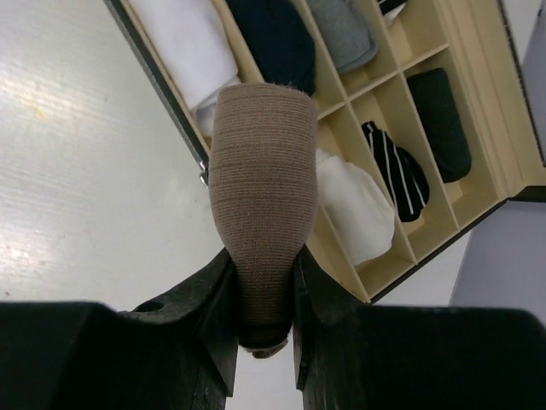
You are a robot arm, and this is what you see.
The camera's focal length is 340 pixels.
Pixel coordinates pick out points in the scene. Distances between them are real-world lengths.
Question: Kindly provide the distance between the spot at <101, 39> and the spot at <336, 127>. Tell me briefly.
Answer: Close to 0.198 meters.

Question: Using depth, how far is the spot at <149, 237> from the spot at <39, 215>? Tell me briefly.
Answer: Estimated: 0.079 meters.

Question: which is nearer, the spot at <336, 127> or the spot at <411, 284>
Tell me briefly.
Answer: Closer: the spot at <336, 127>

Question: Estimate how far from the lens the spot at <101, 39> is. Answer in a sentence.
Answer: I'd say 0.245 meters.

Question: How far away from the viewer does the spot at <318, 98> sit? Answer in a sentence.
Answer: I'd estimate 0.276 meters.

